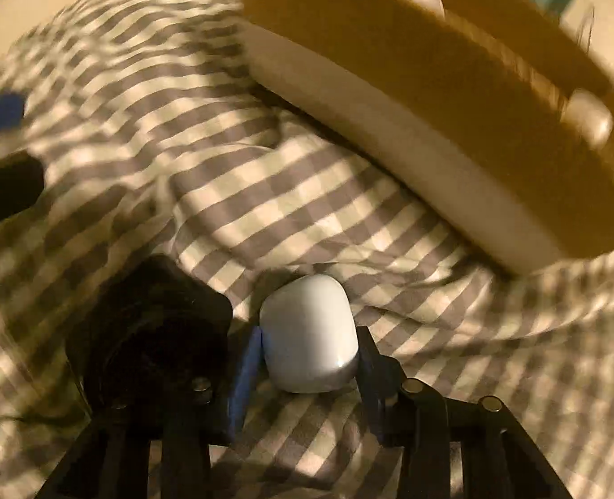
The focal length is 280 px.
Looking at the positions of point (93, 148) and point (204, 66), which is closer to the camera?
point (93, 148)

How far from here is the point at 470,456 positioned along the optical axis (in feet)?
0.168

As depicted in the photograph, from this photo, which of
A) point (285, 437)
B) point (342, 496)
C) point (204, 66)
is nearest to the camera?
point (342, 496)

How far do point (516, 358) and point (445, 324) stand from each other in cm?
4.2

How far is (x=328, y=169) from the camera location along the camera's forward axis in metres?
0.118

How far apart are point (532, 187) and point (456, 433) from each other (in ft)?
0.254

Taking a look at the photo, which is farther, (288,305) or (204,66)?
(204,66)

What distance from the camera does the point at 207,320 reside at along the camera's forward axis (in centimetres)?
8.7

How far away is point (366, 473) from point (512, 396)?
71 millimetres

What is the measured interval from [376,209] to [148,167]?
0.109 m

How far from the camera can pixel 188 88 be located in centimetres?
13.0

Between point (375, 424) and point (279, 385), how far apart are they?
0.045 meters

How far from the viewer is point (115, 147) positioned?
103 millimetres

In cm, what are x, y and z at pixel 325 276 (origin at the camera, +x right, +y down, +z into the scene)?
(0.7, 1.0, 10.3)

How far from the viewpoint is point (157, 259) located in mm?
98

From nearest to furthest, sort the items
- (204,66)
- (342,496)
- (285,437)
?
1. (342,496)
2. (285,437)
3. (204,66)

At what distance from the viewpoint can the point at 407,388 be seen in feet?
0.234

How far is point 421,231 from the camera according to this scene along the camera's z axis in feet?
0.407

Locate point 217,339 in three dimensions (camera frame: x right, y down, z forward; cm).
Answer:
(-3.1, 3.1, 8.8)

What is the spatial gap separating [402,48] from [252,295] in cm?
10.4

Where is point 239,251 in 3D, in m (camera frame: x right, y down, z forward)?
(-0.026, 0.001, 0.104)

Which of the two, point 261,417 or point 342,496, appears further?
point 261,417

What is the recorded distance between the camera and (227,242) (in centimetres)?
10.2
